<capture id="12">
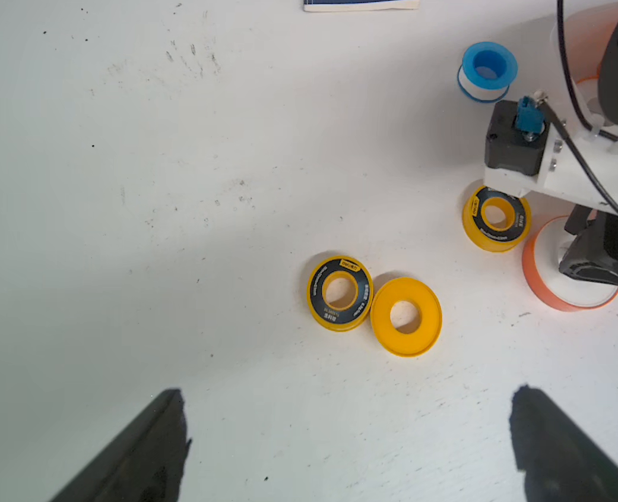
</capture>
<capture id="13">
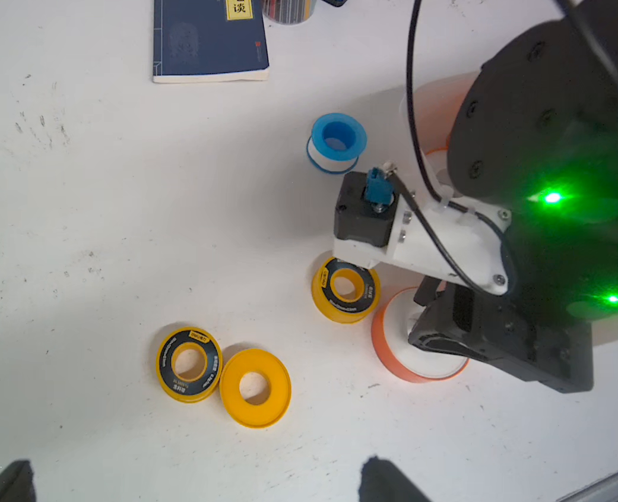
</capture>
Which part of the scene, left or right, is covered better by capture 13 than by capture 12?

Right

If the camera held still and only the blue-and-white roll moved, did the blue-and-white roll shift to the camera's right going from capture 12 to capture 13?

No

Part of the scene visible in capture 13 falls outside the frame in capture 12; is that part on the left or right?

Right

